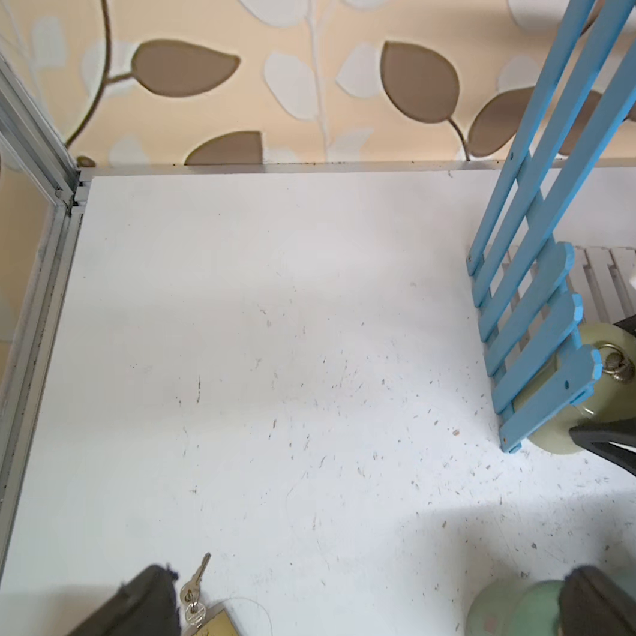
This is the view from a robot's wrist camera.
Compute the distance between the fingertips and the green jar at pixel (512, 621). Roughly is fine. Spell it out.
twenty centimetres
